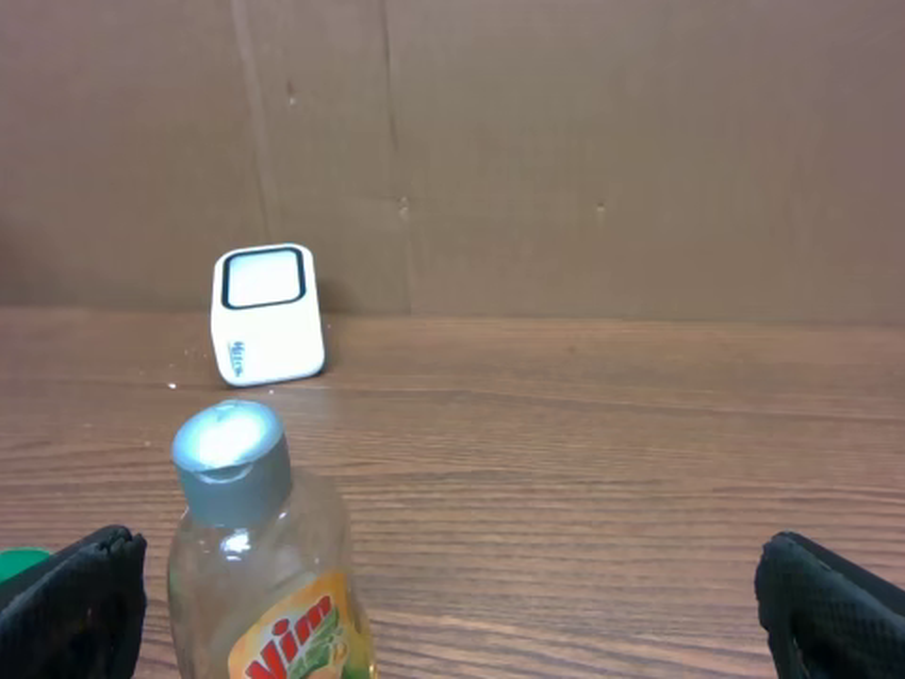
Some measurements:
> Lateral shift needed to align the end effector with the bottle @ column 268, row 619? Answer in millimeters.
In the left-right direction, the bottle @ column 268, row 619 is displaced from the claw by 58 millimeters left.
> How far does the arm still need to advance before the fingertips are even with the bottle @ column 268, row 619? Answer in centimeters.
The gripper's remaining advance to be level with the bottle @ column 268, row 619 is 5.6 centimeters.
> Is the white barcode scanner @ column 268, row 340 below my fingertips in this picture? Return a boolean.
False.
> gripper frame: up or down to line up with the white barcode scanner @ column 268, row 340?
In gripper coordinates, pointing straight at the white barcode scanner @ column 268, row 340 requires the gripper to move down.
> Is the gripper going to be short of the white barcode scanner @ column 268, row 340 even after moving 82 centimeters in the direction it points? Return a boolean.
false
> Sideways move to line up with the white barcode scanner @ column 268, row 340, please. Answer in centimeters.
In the left-right direction, the white barcode scanner @ column 268, row 340 is displaced from the claw by 16.8 centimeters left.
